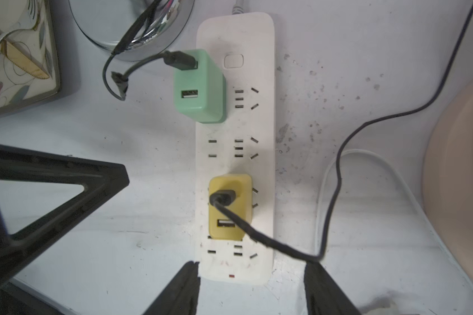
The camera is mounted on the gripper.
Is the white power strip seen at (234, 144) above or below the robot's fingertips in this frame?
above
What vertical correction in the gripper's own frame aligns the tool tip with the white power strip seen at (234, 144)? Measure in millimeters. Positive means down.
-26
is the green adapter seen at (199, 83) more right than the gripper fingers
no
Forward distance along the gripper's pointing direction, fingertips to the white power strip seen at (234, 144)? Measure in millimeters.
99
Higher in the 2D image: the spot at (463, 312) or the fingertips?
the fingertips
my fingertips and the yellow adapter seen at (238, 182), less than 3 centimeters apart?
no
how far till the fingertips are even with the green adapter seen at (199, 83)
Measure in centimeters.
7.8
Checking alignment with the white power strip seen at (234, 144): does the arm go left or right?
left
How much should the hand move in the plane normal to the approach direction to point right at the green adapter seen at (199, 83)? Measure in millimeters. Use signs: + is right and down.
(-40, -76)
